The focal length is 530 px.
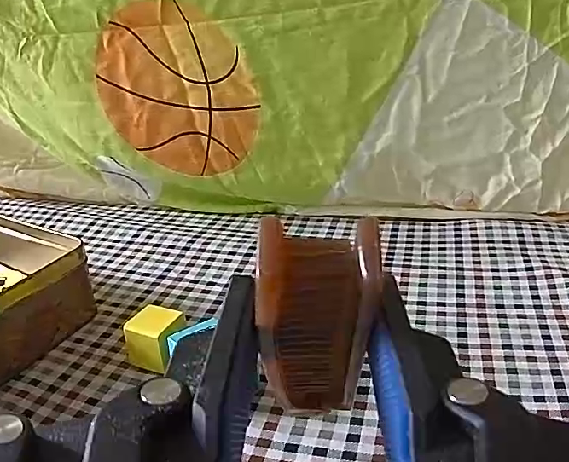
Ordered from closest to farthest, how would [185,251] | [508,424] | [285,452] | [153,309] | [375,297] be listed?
[508,424] < [375,297] < [285,452] < [153,309] < [185,251]

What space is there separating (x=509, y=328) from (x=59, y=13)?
0.45m

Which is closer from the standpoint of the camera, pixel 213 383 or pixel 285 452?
pixel 213 383

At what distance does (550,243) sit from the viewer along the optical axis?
0.40 metres

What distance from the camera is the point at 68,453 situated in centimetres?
7.3

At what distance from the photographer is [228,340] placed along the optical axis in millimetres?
97

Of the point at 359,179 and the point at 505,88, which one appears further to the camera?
the point at 359,179

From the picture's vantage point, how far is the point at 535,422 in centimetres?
7.1

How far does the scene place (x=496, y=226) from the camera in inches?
17.25

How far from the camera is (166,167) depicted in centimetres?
47.0

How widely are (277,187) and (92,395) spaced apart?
259 millimetres

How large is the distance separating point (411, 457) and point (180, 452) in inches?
1.36

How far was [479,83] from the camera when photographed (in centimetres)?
40.4

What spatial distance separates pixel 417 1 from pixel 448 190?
16.8 centimetres

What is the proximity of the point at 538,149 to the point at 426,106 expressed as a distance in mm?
110

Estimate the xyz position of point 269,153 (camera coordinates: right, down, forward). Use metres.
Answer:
(-0.013, -0.066, 0.451)

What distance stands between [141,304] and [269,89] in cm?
20.6

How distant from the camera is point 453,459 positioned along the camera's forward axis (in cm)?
7.1

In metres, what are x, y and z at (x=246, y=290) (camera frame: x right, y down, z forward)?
(-0.008, 0.013, 0.115)

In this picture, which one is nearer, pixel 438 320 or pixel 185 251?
pixel 438 320

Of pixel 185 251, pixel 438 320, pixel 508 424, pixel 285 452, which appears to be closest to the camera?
pixel 508 424

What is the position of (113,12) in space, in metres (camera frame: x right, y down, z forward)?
(-0.154, -0.189, 0.418)

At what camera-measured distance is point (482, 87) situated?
405 mm
